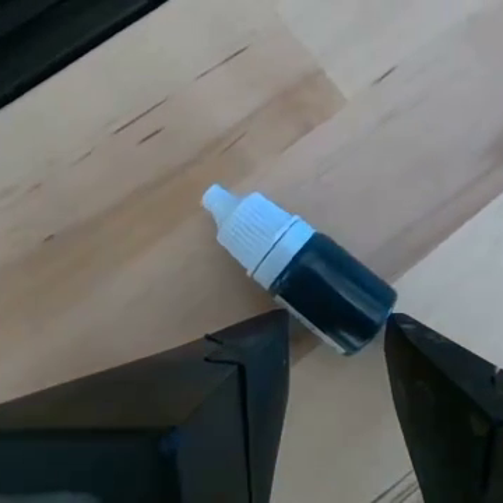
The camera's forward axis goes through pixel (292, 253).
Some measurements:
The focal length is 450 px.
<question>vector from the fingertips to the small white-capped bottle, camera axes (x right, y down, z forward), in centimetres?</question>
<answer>(-0.4, -1.0, -2.0)</answer>
